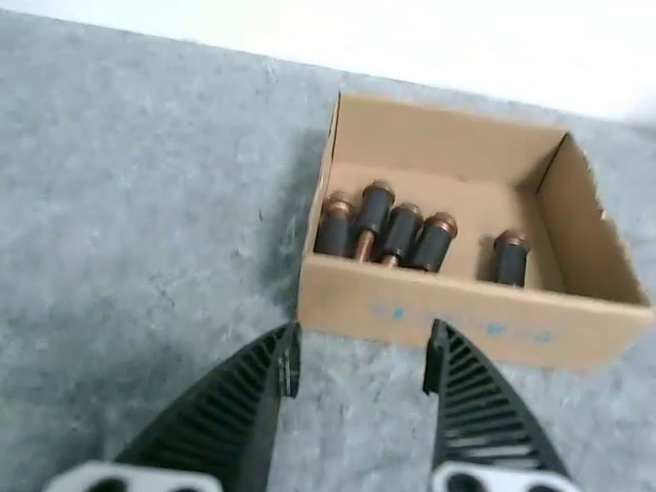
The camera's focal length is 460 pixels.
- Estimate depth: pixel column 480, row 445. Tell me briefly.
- From the viewpoint of this photo, pixel column 480, row 445 is 8.2 centimeters away.
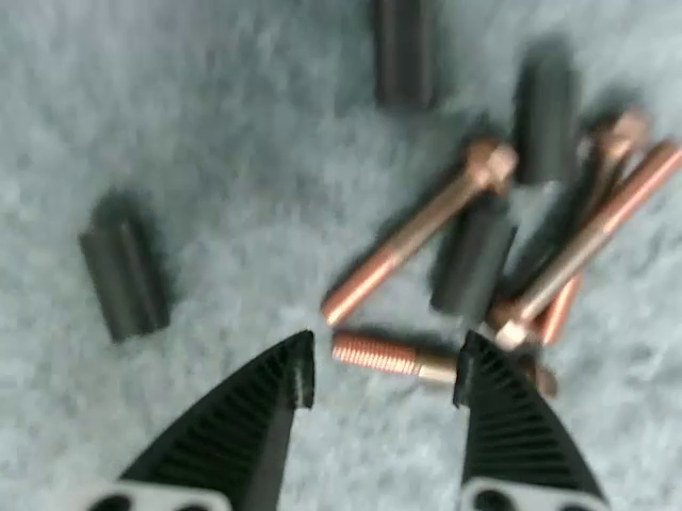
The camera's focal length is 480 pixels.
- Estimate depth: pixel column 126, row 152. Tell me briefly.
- From the viewpoint of this photo, pixel column 126, row 152 is 14.3 centimeters away.
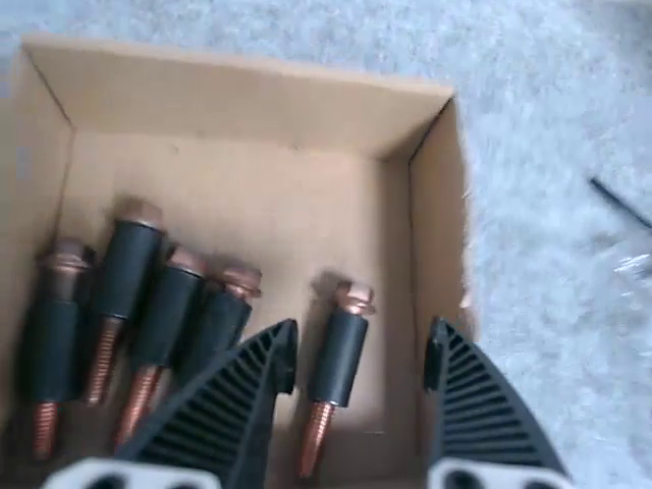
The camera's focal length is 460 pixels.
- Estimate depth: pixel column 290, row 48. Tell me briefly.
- From the viewpoint of this photo, pixel column 290, row 48 is 23.2 centimeters away.
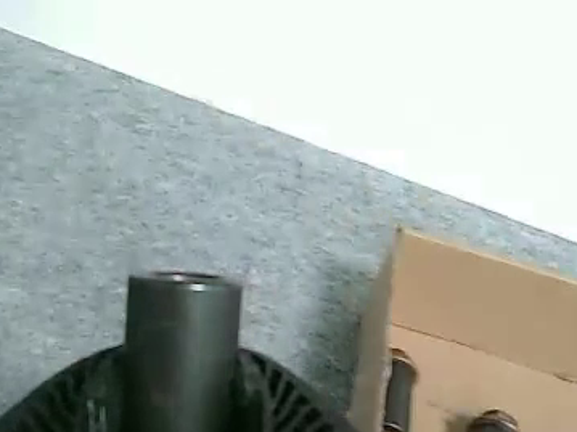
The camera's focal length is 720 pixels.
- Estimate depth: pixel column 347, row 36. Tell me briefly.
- From the viewpoint of this photo, pixel column 347, row 36 is 44.7 centimeters away.
